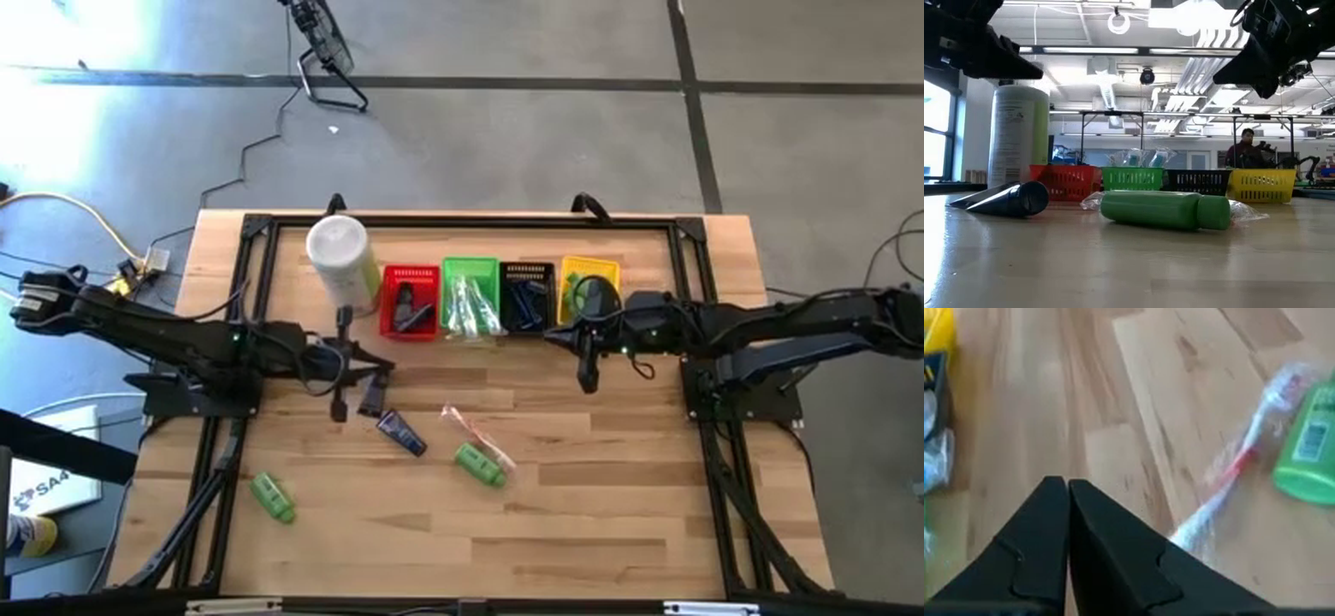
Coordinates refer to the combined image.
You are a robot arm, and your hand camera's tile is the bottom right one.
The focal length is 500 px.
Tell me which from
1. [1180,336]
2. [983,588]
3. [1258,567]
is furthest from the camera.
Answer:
[1180,336]

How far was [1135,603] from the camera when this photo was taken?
0.211 ft

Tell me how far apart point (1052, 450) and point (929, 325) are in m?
0.228

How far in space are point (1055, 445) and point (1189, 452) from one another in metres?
0.095

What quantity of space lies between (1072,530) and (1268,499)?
0.237 metres

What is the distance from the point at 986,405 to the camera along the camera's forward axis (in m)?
0.415

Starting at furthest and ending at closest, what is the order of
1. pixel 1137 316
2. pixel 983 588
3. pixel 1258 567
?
1. pixel 1137 316
2. pixel 1258 567
3. pixel 983 588

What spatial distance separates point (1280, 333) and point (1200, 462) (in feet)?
0.477

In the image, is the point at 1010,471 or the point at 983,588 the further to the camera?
the point at 1010,471

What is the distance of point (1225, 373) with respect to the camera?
392 millimetres

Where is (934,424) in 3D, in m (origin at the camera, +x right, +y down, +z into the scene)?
(-0.123, -0.023, 0.299)

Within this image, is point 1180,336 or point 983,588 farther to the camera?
point 1180,336

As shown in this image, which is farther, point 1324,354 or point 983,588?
point 1324,354

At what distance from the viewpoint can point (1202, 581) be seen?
0.068 meters

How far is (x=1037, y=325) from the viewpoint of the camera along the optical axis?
49.2 centimetres

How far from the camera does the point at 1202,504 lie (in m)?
0.312

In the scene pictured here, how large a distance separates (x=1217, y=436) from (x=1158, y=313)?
17.0 cm

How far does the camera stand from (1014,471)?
0.356m

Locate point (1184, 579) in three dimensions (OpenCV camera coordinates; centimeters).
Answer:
(0.7, 1.5, 6.8)

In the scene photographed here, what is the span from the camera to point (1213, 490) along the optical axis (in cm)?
31.8

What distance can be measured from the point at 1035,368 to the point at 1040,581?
39.6 centimetres

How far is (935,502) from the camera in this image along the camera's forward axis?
0.347 m

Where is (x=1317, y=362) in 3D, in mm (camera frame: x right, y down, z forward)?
(129, -71, 383)
